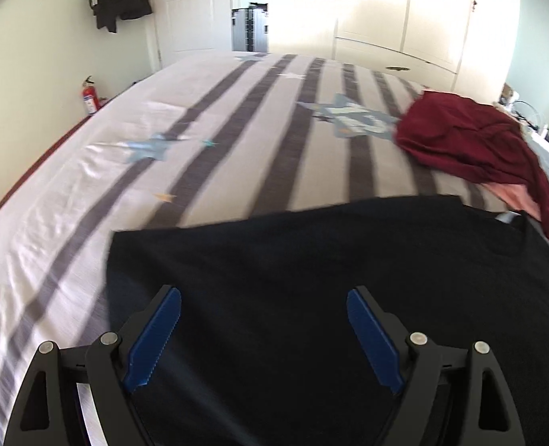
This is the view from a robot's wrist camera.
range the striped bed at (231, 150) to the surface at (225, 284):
18.9 cm
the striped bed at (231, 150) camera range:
30.7 cm
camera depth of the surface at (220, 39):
161.7 cm
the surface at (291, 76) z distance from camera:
53.6 cm
